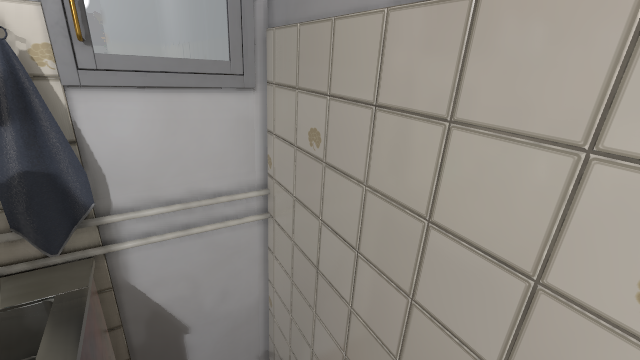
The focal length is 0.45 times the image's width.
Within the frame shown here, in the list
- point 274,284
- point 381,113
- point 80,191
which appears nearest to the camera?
point 381,113

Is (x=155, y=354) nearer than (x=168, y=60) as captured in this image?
No

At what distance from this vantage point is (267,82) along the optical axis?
926 mm

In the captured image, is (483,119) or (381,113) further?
(381,113)

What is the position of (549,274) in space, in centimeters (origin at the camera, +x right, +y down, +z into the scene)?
(24.8, 10.2, 32.0)

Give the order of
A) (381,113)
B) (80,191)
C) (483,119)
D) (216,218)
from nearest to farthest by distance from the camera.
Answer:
(483,119)
(381,113)
(80,191)
(216,218)

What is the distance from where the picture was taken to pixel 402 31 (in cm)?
44.4

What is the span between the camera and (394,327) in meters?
0.558

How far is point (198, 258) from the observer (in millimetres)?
1024

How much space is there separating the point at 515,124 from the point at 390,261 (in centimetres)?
31.2

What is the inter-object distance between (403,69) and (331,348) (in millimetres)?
719

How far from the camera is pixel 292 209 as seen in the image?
35.18 inches

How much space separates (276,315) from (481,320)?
37.05 inches

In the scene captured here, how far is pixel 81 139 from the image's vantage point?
0.747 metres

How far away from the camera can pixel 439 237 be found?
17.29 inches

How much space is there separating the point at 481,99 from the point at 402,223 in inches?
9.06

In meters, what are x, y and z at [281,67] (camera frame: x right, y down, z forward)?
(-0.107, -0.312, 0.821)

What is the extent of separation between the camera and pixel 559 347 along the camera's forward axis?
0.322 metres

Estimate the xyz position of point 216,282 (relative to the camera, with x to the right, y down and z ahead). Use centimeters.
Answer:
(-38.2, 37.9, 109.4)

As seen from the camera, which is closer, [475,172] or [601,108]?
[601,108]

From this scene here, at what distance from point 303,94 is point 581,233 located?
0.596 m

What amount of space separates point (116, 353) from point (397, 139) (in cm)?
113.9

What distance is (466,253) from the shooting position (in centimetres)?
40.4
